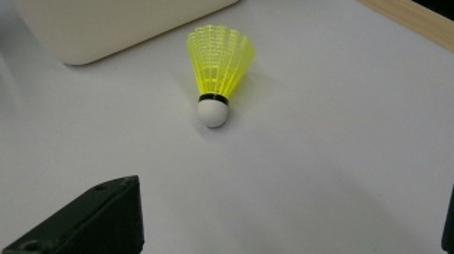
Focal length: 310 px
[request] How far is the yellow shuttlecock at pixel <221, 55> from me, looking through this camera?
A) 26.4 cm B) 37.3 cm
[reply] A
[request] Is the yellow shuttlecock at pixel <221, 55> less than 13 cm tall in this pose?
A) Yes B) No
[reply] A
